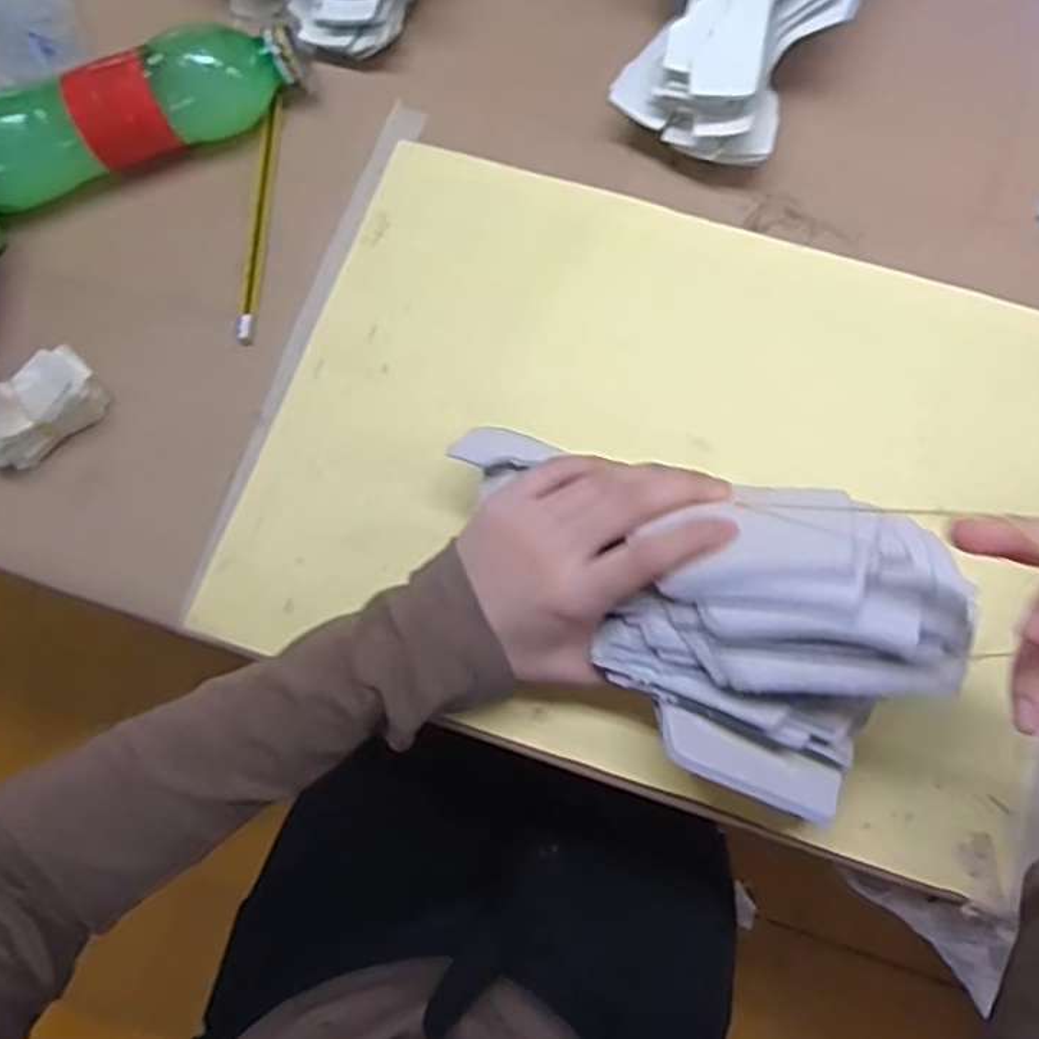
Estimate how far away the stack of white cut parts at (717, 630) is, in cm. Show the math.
Endpoints: (448, 454), (970, 654)
Actual size ≈ 24.4 cm
Size in the image = √((970 - 448)² + (654 - 454)²) = 559 px
Focal length ≈ 820 px
Distance = focal length × actual size / size in the image = 820 × 24.4 / 559 = 35.8 cm
